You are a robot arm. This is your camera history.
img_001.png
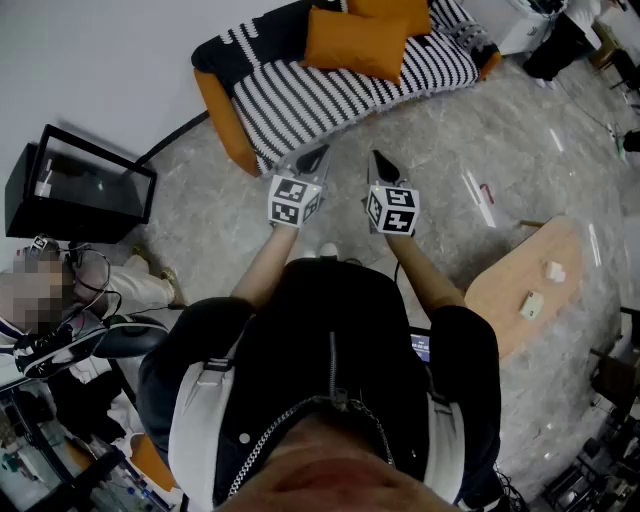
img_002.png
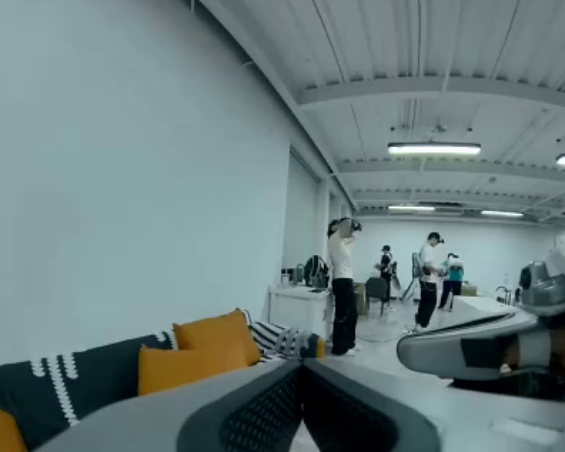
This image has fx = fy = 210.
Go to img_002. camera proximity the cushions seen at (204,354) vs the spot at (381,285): the cushions seen at (204,354)
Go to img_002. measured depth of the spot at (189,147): 1.27 m
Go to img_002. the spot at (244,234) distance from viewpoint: 1.75 m
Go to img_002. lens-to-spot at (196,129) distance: 1.31 m
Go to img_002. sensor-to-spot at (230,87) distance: 1.57 m
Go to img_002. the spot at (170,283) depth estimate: 1.13 m
